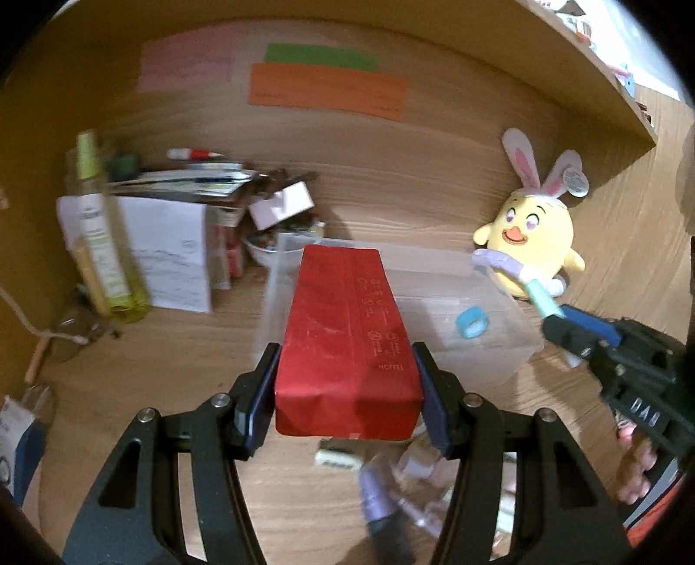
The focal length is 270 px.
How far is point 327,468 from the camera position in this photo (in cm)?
17.1

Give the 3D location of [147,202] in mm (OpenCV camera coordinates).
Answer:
(-187, -74, 191)

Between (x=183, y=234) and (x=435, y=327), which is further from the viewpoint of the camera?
(x=435, y=327)

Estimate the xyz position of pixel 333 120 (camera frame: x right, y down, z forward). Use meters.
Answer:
(-0.019, -0.214, 0.309)

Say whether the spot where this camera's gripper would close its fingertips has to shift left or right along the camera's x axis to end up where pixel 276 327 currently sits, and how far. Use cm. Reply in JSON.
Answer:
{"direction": "left", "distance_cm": 5.7}

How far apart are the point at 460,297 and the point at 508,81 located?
0.363 m

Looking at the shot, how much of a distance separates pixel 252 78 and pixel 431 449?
0.437 meters

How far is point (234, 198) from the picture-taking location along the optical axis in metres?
0.256

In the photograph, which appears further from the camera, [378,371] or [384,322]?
[384,322]

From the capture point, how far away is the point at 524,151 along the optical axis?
324 mm

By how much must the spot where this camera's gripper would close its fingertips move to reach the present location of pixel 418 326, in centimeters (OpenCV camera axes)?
(8.6, 1.8, 18.1)

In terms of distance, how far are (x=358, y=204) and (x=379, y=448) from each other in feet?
1.065

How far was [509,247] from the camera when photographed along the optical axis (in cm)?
34.7

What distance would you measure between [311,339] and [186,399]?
17.5 cm

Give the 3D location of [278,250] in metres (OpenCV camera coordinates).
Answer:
(-0.067, -0.031, 0.255)

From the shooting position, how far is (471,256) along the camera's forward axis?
1.068ft

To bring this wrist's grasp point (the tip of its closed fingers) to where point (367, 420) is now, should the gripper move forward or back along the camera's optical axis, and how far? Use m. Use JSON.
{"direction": "back", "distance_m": 0.042}

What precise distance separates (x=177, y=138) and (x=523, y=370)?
55.1cm

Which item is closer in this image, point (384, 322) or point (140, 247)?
point (384, 322)

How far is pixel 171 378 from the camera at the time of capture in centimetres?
20.2

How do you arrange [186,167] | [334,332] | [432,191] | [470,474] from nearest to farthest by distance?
[470,474] → [334,332] → [186,167] → [432,191]

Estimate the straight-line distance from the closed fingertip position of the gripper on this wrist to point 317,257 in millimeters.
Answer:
66

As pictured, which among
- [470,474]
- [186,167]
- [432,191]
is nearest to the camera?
[470,474]

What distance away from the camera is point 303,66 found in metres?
0.256

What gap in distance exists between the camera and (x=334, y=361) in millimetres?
96

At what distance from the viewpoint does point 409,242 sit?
44.6 centimetres

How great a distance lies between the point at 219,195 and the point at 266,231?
9.4 centimetres
